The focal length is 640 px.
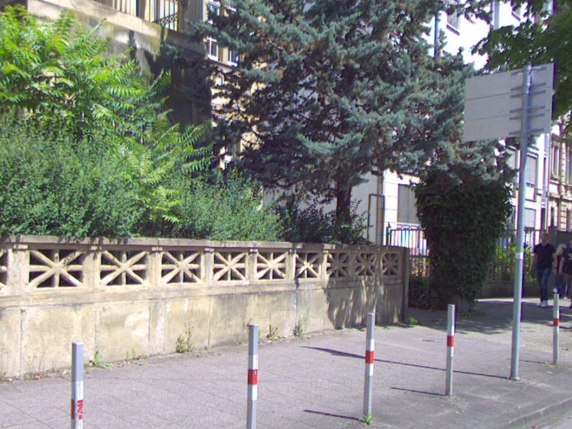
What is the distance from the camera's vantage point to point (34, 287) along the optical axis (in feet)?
19.9

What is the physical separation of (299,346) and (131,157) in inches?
131

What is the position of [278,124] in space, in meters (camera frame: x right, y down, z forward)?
(-0.16, -1.50, 11.32)

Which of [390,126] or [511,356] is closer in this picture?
[511,356]

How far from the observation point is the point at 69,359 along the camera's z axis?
638 centimetres

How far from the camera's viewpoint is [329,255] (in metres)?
10.6

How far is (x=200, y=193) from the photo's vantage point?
33.1 feet

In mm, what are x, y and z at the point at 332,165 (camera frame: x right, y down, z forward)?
(687, -727, 10261)

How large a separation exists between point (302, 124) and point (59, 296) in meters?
6.84

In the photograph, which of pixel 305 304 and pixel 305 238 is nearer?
pixel 305 304

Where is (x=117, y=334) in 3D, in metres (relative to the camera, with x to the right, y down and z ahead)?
(-1.89, 1.30, 6.93)

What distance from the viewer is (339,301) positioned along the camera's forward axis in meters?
10.8

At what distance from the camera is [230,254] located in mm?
8660

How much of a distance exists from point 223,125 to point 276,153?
0.99 meters

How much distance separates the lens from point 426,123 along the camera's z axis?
10728 millimetres

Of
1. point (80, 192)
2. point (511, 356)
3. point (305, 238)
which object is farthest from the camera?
point (305, 238)

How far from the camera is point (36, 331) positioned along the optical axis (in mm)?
6076

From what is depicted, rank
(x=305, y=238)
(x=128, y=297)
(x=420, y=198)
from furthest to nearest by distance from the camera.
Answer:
(x=420, y=198) > (x=305, y=238) > (x=128, y=297)

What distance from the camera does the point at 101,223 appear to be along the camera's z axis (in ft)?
22.3

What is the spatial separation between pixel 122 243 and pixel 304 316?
12.3 ft

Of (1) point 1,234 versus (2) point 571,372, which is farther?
(2) point 571,372

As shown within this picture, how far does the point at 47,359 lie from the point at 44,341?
0.62 ft

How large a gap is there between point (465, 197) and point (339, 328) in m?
5.39
